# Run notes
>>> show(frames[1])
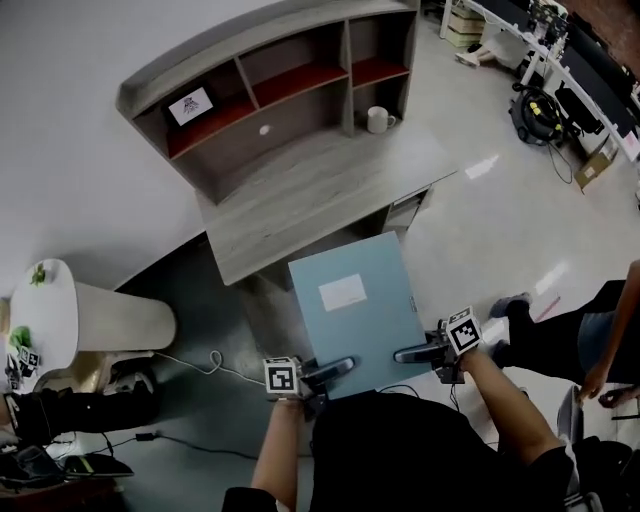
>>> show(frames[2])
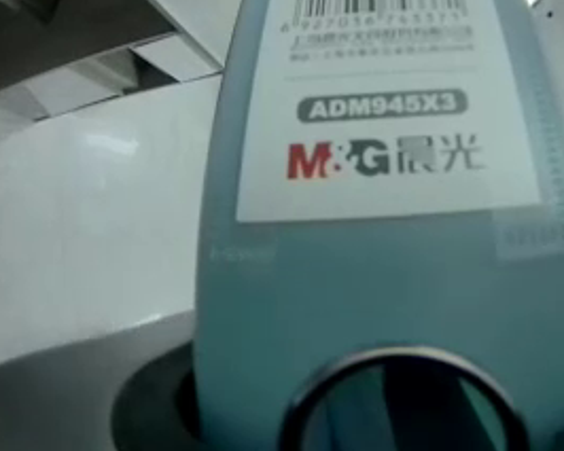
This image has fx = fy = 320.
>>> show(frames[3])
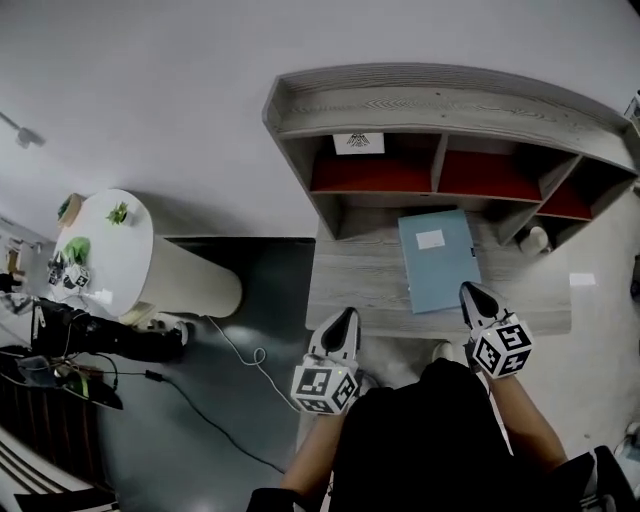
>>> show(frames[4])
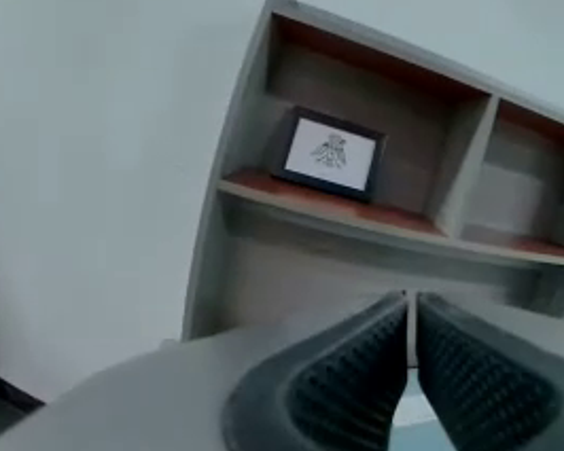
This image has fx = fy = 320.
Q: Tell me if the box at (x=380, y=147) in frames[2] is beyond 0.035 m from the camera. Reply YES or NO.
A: YES
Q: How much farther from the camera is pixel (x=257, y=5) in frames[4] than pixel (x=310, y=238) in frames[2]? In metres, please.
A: 0.378 m
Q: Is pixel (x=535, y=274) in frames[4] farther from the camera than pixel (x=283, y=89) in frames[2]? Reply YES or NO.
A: YES
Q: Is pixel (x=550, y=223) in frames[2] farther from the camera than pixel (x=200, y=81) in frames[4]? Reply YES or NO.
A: NO
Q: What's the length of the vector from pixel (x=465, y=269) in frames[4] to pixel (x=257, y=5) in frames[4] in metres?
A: 0.587 m
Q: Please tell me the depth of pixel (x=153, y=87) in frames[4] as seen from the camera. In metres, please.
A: 0.497 m
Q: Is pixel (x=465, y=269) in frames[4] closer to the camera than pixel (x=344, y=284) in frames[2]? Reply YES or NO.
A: NO
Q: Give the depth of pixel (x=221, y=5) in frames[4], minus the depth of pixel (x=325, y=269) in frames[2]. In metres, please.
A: 0.386 m
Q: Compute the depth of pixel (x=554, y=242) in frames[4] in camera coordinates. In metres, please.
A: 0.493 m
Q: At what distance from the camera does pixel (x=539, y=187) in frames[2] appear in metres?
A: 0.051 m
